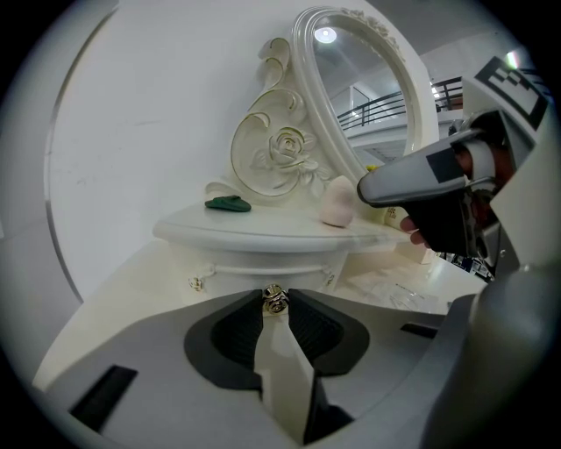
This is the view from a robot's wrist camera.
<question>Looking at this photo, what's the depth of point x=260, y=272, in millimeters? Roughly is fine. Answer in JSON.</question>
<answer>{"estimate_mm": 102}</answer>
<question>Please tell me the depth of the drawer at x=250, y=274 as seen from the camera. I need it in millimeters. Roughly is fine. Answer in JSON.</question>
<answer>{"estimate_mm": 102}</answer>
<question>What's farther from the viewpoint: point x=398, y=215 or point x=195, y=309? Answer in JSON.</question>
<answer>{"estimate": "point x=398, y=215"}</answer>
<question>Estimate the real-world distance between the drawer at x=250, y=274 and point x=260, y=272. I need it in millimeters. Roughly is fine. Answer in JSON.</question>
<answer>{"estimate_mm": 9}</answer>
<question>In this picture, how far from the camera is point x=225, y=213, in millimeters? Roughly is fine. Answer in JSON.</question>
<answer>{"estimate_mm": 127}</answer>
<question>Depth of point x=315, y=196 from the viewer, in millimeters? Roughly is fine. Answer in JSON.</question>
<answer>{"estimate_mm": 232}</answer>
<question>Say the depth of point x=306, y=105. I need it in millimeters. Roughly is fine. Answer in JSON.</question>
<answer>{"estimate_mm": 171}</answer>
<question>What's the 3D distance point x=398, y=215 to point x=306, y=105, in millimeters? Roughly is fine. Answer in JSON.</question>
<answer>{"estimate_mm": 270}</answer>
